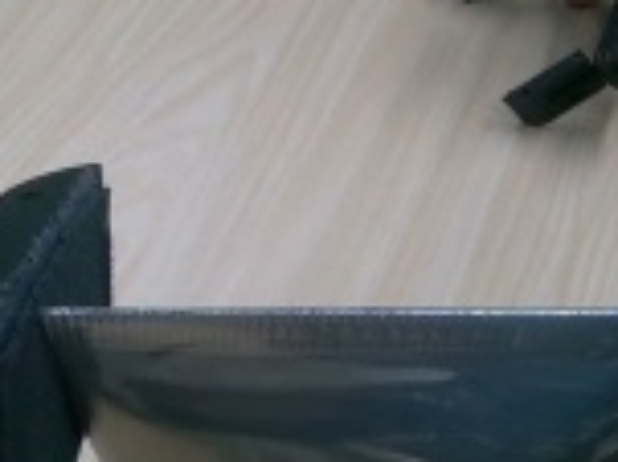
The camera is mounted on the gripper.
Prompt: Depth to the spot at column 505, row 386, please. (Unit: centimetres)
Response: Maybe 7.4 centimetres.

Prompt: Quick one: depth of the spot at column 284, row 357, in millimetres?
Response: Looks like 69 millimetres.

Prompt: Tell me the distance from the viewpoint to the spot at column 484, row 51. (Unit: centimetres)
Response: Looks like 44.5 centimetres.

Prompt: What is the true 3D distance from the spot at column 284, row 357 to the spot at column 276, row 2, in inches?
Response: 16.0 inches or so.

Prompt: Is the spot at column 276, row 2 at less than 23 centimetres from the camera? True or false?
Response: false

